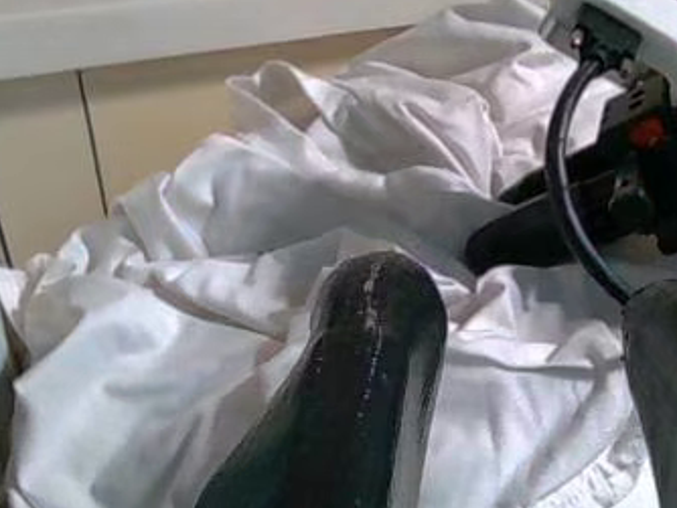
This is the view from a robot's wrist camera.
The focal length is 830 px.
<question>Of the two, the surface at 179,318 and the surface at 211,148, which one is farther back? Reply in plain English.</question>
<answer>My answer is the surface at 211,148.</answer>
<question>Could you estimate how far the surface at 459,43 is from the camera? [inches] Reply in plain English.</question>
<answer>The camera is 17.8 in from the surface at 459,43.</answer>
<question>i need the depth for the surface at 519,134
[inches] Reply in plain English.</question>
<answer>15.9 in or so.</answer>
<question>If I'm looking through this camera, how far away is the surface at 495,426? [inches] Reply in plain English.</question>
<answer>The surface at 495,426 sits about 8.5 in away.</answer>
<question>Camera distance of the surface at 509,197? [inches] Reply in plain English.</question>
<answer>Close to 12.8 in.</answer>
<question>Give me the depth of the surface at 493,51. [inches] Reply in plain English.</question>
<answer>About 17.6 in from the camera.</answer>
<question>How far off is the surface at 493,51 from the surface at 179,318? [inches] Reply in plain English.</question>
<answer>~9.9 in</answer>
